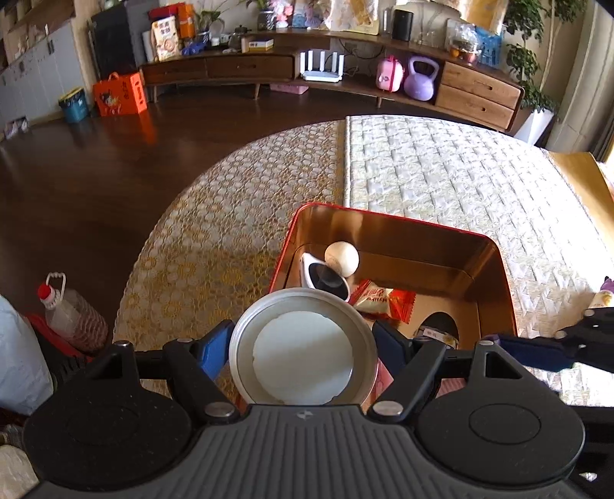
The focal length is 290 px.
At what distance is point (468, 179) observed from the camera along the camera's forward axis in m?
0.377

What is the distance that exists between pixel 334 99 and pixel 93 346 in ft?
5.966

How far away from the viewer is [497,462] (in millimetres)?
36

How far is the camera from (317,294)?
0.144 metres

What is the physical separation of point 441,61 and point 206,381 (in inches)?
69.11

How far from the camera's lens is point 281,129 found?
1.400 meters

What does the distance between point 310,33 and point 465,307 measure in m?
1.685

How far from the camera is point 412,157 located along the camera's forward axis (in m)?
0.400

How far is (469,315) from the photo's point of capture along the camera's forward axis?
0.761ft

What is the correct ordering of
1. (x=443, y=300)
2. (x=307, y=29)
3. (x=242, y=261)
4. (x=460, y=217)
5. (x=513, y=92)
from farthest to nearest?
1. (x=307, y=29)
2. (x=513, y=92)
3. (x=460, y=217)
4. (x=242, y=261)
5. (x=443, y=300)

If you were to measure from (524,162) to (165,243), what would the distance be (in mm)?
650

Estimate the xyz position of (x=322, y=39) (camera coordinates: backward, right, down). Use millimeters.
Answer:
(-1344, 110, -1279)

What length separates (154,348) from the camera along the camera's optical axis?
219mm

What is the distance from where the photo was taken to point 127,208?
105.4 centimetres

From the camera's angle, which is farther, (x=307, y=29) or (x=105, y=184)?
(x=307, y=29)

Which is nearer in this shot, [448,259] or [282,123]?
[448,259]

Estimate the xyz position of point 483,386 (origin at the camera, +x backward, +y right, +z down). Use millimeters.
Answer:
(-61, 49, 35)

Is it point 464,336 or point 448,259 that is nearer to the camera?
point 464,336

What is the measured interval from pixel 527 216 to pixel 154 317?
0.501m

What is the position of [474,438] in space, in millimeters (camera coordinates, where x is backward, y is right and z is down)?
(-44, 37, 39)

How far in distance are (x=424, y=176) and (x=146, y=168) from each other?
131.9 cm

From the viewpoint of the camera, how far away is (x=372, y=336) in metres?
0.133

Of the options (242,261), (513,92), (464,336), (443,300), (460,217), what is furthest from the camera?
(513,92)
